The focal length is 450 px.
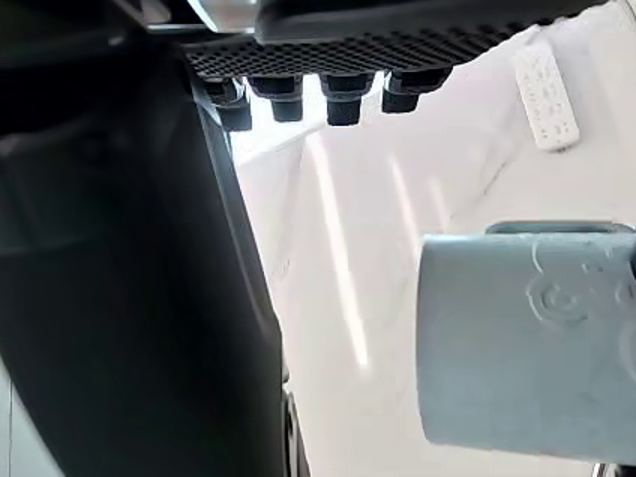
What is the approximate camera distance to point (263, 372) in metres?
0.071

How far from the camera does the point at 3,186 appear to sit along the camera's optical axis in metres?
0.045

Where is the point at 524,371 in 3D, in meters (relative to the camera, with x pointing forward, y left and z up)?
(0.102, -0.045, -0.029)

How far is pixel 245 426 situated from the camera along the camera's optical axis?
6.8 cm

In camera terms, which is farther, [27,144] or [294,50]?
[294,50]

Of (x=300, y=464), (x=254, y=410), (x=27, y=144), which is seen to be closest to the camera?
(x=27, y=144)

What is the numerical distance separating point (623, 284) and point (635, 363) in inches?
0.63

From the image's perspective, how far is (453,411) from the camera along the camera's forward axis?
0.111 metres

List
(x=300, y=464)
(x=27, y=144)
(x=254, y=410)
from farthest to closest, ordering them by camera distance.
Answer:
(x=300, y=464) > (x=254, y=410) > (x=27, y=144)

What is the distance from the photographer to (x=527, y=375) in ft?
0.335

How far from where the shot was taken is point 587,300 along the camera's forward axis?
0.321ft

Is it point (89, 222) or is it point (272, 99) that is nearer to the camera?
point (89, 222)

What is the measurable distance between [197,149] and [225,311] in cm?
2.2

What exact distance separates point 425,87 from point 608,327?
0.065m

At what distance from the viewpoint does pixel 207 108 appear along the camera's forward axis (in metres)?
0.066

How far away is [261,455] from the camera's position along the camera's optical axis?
0.236 feet

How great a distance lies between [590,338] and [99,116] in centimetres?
10.0

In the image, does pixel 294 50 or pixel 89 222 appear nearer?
pixel 89 222

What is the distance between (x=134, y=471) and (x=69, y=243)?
3.4 centimetres

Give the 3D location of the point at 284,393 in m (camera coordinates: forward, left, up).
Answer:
(0.087, 0.006, -0.029)

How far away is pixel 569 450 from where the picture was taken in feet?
0.350

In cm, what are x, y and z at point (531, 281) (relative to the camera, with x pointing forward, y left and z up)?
(10.5, -4.8, -0.9)

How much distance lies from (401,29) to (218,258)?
39mm
